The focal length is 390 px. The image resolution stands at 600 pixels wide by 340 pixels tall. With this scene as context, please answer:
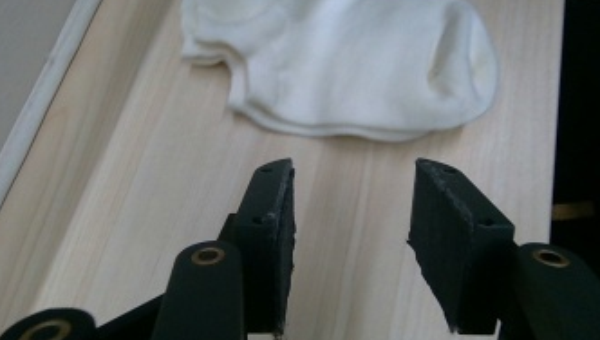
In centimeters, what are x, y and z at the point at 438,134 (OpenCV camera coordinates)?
(6.5, -1.7, 18.2)

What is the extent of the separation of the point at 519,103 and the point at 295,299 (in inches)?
5.47

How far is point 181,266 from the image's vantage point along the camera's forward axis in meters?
0.068

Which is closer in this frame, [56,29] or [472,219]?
[472,219]

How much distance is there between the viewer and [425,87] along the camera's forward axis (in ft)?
0.619

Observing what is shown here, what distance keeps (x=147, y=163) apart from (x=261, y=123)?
57 mm

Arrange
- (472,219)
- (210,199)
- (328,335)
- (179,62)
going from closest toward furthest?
(472,219) → (328,335) → (210,199) → (179,62)

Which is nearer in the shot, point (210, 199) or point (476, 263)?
point (476, 263)

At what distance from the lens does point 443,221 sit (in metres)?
0.084

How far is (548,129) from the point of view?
17.8 centimetres

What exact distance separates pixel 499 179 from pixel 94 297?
0.185 meters

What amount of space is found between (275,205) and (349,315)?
9.8 cm

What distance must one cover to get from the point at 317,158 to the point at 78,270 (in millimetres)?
117

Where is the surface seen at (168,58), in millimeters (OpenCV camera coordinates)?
(-68, -58, 205)

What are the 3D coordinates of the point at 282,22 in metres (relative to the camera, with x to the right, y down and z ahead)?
(-0.009, -0.078, 0.206)

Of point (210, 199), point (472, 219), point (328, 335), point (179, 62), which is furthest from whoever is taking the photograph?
point (179, 62)

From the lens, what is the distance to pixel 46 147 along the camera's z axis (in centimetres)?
19.4

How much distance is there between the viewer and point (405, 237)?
0.554ft

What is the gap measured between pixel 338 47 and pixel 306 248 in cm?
10.2

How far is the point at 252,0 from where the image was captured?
21.2 centimetres

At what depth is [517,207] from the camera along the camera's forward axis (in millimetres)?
168

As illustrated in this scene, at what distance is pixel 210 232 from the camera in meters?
0.177

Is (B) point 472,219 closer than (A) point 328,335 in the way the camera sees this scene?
Yes
